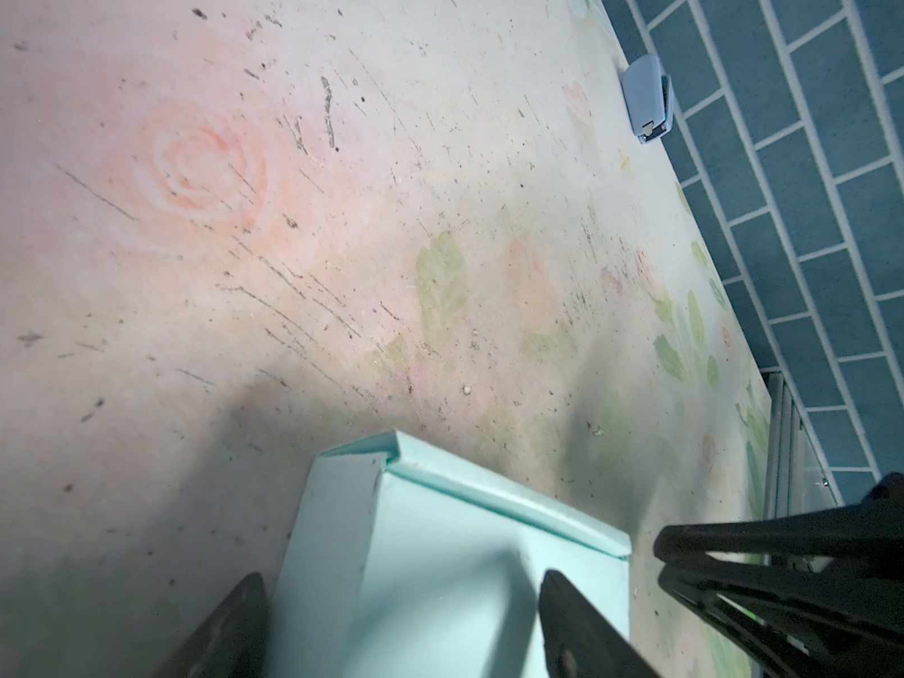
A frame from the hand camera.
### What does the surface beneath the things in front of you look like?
A pale, scuffed surface with a faded floral print

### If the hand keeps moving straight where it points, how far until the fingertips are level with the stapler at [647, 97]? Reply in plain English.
33.0 centimeters along the approach axis.

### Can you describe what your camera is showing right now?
A pale turquoise box is close to my black gripper fingers above a scuffed, floral-patterned surface, with a small light blue stapler-like object farther off near blue brick-patterned flooring or tiling.

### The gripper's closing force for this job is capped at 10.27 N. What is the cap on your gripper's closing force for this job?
My closing force is capped at 10.27 N.

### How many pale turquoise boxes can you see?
Just one

